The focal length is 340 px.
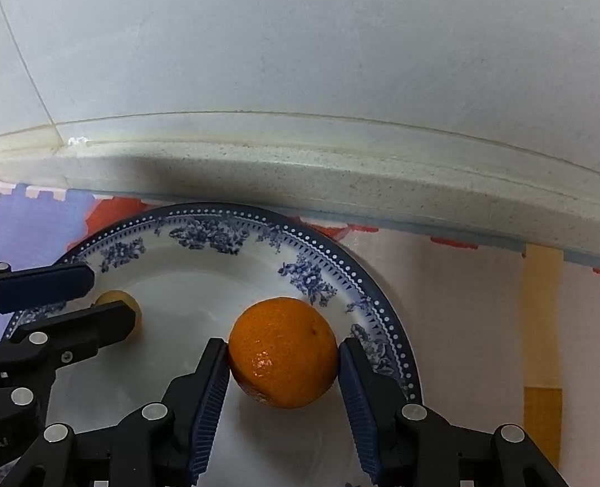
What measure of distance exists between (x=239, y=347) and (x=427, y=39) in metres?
0.137

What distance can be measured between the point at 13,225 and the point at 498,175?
34.2 cm

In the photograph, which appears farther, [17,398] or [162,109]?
[162,109]

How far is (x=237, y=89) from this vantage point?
153mm

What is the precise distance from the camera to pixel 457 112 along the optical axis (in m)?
0.134

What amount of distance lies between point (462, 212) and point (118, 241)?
0.618ft

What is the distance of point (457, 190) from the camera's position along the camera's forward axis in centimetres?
14.8

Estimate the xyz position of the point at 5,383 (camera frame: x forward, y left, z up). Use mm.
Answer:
(69, 89, -42)

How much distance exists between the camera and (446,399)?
12.6cm

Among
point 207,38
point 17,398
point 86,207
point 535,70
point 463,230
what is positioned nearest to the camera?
point 17,398

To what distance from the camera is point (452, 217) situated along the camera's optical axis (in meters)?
0.160

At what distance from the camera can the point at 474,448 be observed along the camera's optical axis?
0.209 ft

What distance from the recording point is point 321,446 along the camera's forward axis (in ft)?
0.377

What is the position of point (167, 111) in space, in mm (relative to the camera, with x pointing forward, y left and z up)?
(171, 73, 75)

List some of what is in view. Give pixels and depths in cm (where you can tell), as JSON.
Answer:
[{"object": "small yellow-brown fruit", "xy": [118, 296]}, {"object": "orange", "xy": [283, 351], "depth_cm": 10.6}, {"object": "blue-and-white floral plate", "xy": [368, 284], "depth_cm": 15.0}]

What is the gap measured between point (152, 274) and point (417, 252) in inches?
5.46

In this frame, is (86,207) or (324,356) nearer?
(324,356)

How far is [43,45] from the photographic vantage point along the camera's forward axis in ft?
0.457
